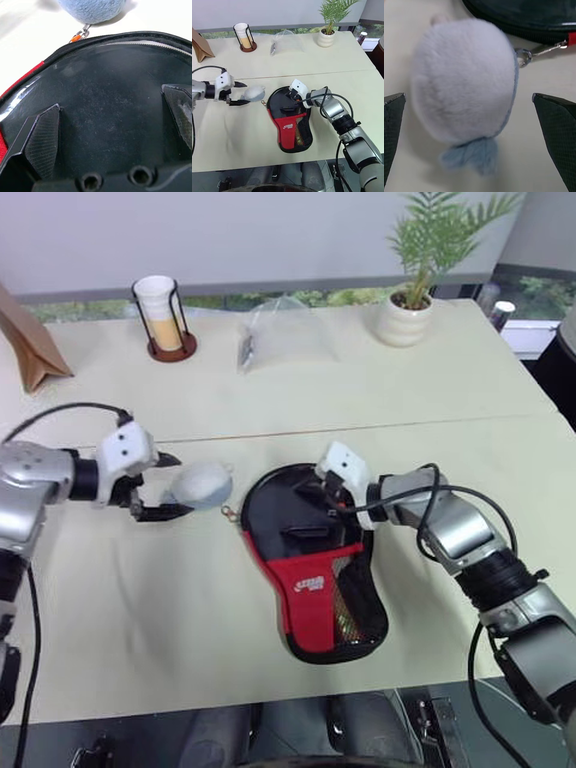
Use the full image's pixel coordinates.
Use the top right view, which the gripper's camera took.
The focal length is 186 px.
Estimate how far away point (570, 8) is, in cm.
15.9
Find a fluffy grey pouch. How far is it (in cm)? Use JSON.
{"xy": [462, 79], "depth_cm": 9.5}
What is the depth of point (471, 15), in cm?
18.0
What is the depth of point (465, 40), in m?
0.102
